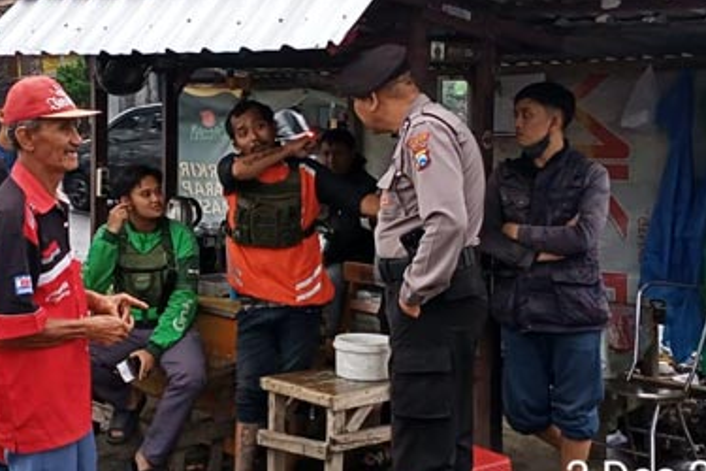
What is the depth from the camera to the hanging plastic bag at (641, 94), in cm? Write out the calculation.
Opposite edges: (652, 66), (628, 129)
True span across the line of sight ≈ 32.5 cm
Span in pixels = √((652 − 628)² + (129 − 66)²) = 67 px
Focal length ≈ 1140 px
Distance from the camera = focal length × true span / span in pixels = 1140 × 32.5 / 67 = 553.0 cm
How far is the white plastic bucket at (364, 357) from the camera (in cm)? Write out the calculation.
Opposite edges: (333, 356), (390, 356)
True span across the line of sight ≈ 22.7 cm
Span in pixels = 390 − 333 = 57 px
Distance from the camera = focal length × true span / span in pixels = 1140 × 22.7 / 57 = 454.0 cm
